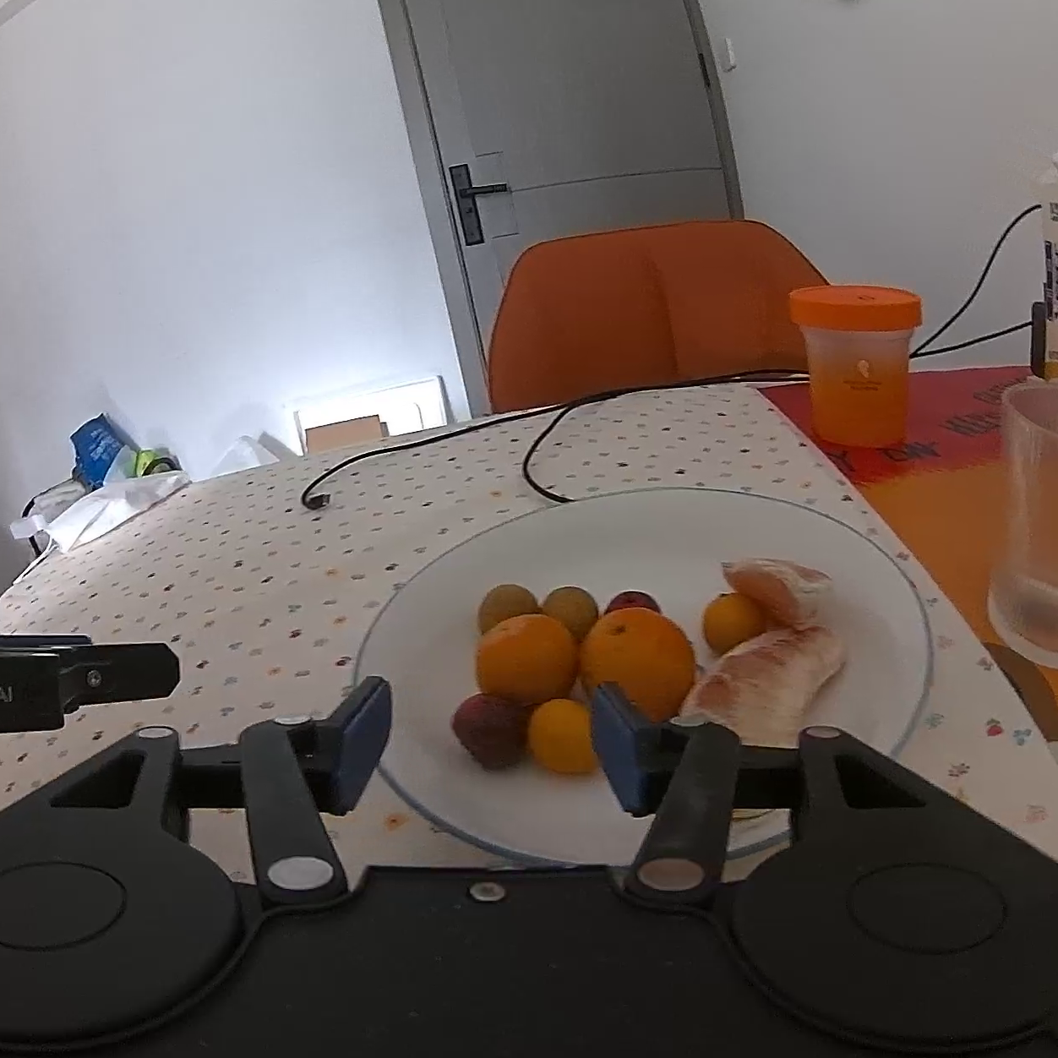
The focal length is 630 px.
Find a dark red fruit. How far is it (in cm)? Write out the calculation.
Pixel: (489, 728)
Endpoints: (451, 723), (527, 743)
Size in pixels = sqrt((527 - 451)**2 + (743 - 723)**2) = 79 px
Physical size ~ 2.6 cm
Depth = focal length * physical size / size in pixels = 630 * 2.6 / 79 = 20.7 cm
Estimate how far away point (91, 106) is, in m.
1.35
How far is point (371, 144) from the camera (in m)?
1.49
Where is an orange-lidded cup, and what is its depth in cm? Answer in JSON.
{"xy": [855, 364], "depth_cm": 36.5}
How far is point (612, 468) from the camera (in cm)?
43.4
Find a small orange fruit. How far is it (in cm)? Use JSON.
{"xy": [559, 736], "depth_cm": 19.4}
